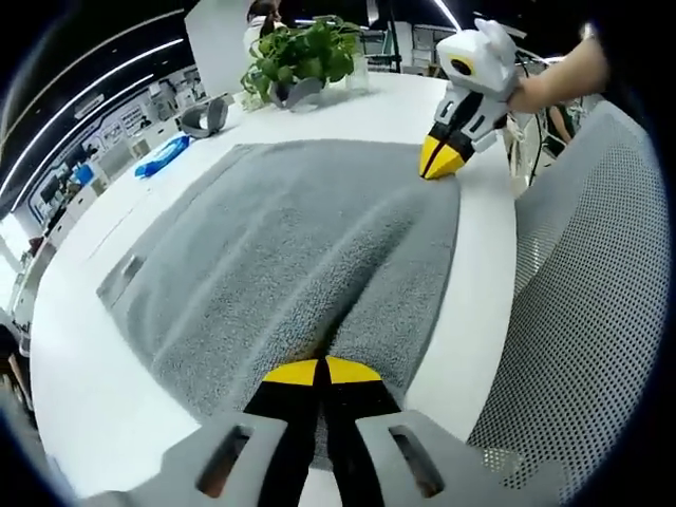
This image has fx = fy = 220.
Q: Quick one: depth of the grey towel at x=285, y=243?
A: About 17.5cm
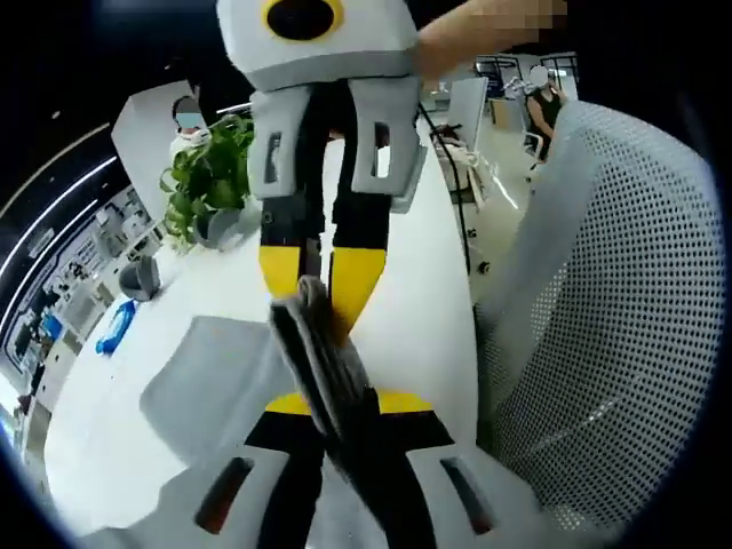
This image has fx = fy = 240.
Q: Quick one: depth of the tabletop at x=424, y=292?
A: About 24.3cm
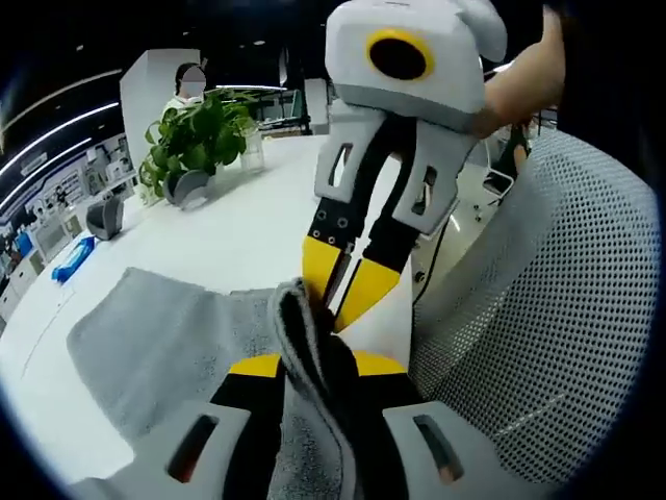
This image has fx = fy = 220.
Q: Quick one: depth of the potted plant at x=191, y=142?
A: About 43.6cm
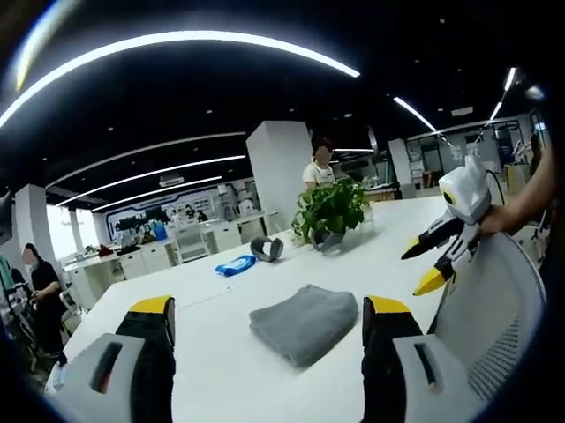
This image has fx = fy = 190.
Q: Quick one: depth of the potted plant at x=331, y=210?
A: About 78.4cm
